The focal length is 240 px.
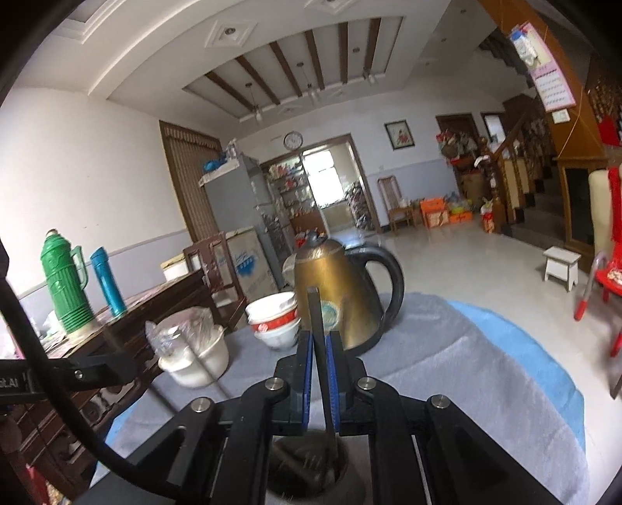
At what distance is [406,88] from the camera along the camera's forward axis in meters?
3.387

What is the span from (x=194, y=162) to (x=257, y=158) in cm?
180.1

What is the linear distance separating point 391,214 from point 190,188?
335.9 cm

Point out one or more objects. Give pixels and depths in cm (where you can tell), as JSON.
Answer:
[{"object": "green thermos", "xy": [63, 287]}, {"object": "holder", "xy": [311, 477], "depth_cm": 15.0}, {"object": "dark wooden cabinet", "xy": [128, 310], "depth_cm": 56.7}, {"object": "upright flat utensil handle", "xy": [316, 314], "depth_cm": 13.1}]

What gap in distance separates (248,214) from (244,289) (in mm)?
1190

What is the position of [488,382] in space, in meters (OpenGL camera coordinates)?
(0.239, -0.150, -0.240)

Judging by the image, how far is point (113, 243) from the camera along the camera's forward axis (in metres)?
1.338

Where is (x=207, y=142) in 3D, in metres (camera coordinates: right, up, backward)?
(-1.692, 2.072, -3.066)

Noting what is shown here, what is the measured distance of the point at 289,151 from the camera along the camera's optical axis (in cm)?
414.5

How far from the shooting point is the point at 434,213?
11.802ft

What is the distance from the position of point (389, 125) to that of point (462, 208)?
205.4 centimetres

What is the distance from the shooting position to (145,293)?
0.829m

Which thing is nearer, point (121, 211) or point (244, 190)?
point (121, 211)

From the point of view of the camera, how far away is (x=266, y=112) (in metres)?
3.343

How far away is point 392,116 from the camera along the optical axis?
145.00 inches

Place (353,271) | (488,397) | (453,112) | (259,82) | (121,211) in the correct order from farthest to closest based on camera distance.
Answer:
(453,112), (259,82), (121,211), (353,271), (488,397)

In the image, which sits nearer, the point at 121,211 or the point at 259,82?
the point at 121,211

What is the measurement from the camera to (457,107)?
131.30 inches
